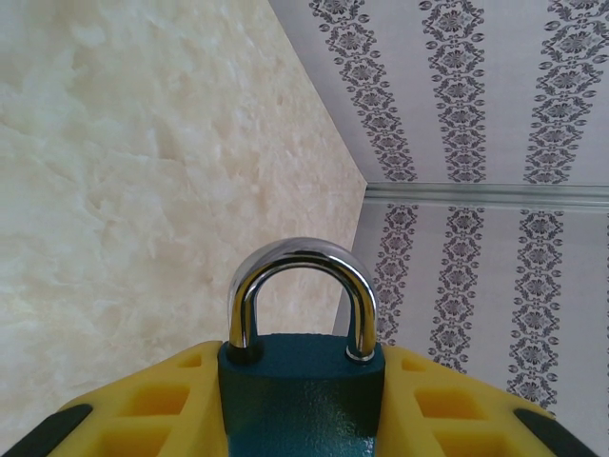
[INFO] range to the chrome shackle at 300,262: 8.2 centimeters.
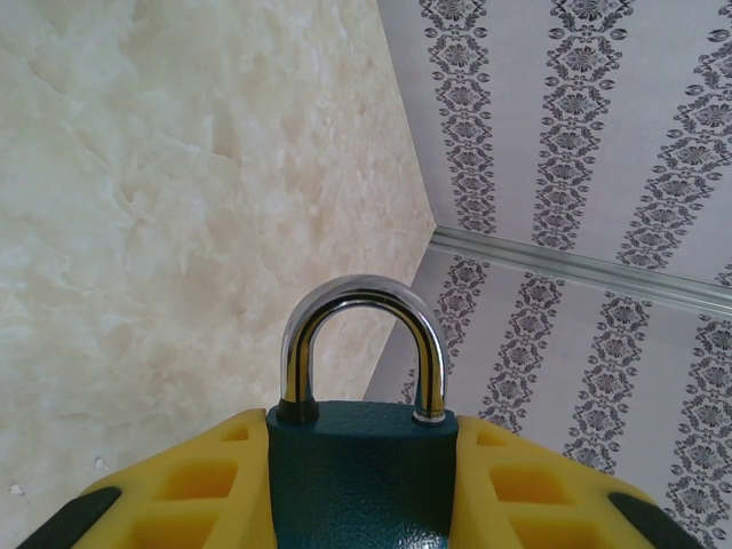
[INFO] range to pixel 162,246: 30.8 centimeters.
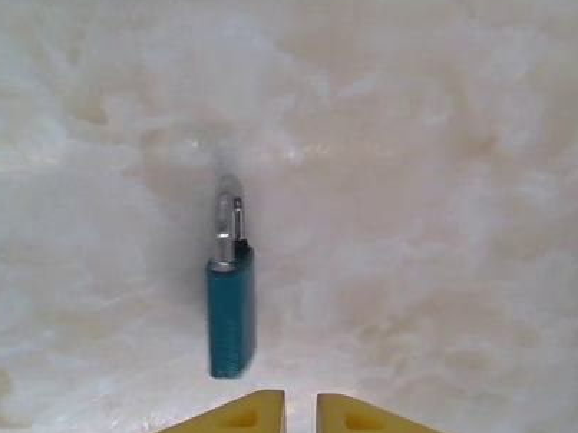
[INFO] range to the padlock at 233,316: 19.6 centimeters.
